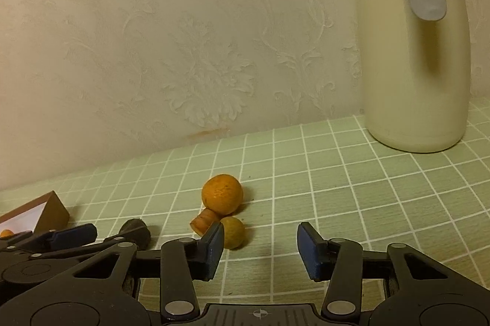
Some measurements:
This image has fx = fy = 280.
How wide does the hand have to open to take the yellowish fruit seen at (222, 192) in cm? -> 3.7 cm
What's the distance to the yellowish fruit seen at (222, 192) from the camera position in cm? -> 24.1 cm
